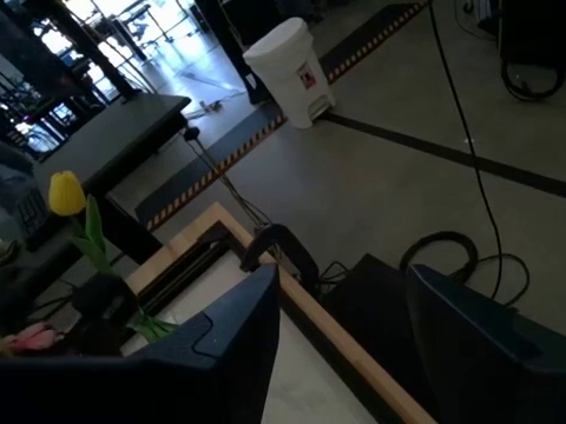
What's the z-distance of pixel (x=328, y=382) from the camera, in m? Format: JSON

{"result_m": 0.45}

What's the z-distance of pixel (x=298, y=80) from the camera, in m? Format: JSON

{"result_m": 2.47}

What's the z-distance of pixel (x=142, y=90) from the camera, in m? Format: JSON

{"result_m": 1.39}

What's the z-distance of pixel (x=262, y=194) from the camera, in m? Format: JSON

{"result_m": 2.37}

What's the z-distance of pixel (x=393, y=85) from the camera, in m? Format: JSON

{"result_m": 2.50}

